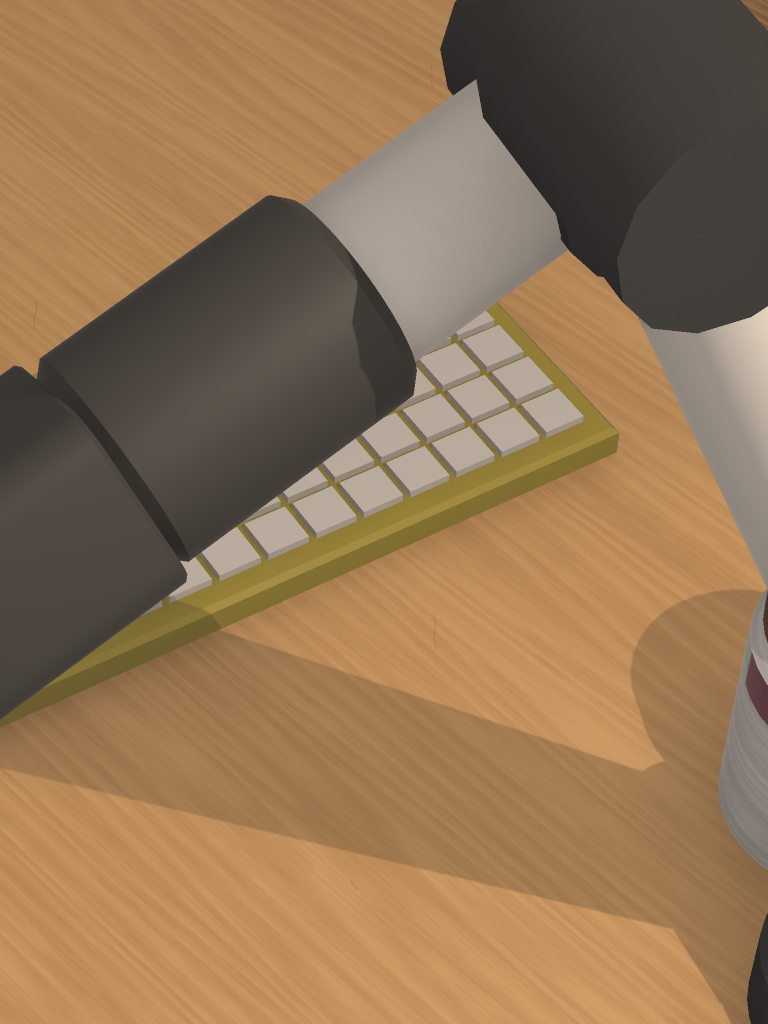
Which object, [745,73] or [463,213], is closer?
[745,73]

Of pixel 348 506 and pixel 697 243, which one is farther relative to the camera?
pixel 348 506

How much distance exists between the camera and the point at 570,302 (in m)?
1.06

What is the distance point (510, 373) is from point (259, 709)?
0.551 feet

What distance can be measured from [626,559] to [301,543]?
4.50 inches

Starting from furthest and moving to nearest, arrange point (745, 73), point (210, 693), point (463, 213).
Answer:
point (210, 693), point (463, 213), point (745, 73)

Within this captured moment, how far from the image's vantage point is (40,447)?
544mm

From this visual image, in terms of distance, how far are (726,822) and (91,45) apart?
45.4 centimetres

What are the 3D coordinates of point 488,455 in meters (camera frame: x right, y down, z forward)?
(0.037, -0.020, 0.985)

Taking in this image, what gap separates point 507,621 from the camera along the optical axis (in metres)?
0.96

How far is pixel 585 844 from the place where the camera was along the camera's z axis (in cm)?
89.5

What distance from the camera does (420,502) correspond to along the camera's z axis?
97.3 centimetres

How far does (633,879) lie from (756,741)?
0.216 feet

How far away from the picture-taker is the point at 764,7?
266.3 cm

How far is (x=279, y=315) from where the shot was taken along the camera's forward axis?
1.829 feet

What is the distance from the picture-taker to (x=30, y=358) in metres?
1.03

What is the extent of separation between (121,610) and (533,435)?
1.481ft

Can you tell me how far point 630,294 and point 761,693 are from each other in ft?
1.13

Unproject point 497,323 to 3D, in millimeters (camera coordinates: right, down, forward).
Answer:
(42, -69, 1035)

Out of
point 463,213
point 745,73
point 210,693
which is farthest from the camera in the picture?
point 210,693

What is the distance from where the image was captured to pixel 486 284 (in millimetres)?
577

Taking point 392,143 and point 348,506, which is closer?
point 392,143

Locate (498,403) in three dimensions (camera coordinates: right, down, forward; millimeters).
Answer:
(41, -39, 1003)
